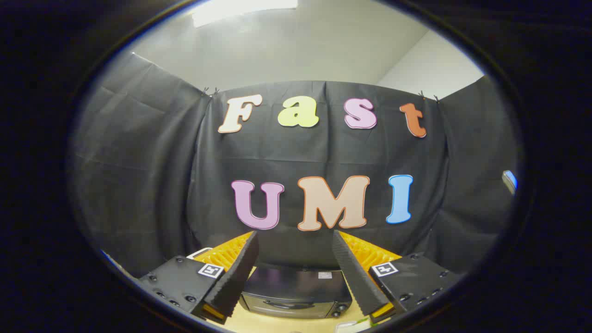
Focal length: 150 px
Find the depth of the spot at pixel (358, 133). 77.3 cm
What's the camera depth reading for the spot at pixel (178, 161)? 72.9 cm
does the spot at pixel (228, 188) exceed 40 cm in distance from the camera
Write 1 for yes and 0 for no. 1
